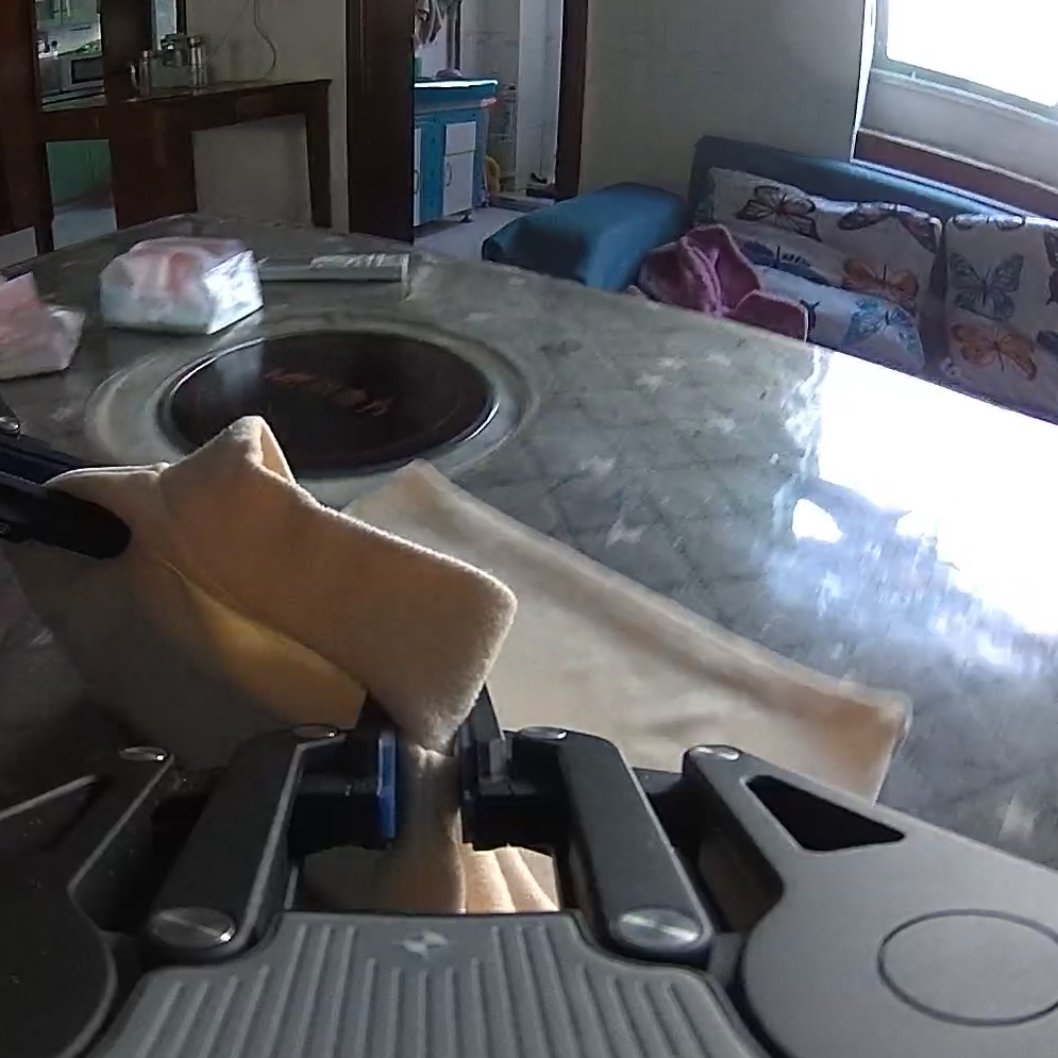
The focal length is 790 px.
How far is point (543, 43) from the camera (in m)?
4.011
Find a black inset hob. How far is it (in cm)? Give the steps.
Pixel: (330, 398)
Edge pixels: (160, 405), (497, 405)
Size in the image = 497 - 160 = 337 px
Actual size ≈ 23.9 cm
Depth = focal length · actual size / size in the image = 790 · 23.9 / 337 = 56.0 cm
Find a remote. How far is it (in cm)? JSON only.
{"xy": [335, 265], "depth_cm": 76.4}
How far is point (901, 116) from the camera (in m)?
2.003
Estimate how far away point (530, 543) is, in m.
0.394
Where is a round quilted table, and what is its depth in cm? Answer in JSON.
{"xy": [904, 493], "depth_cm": 44.6}
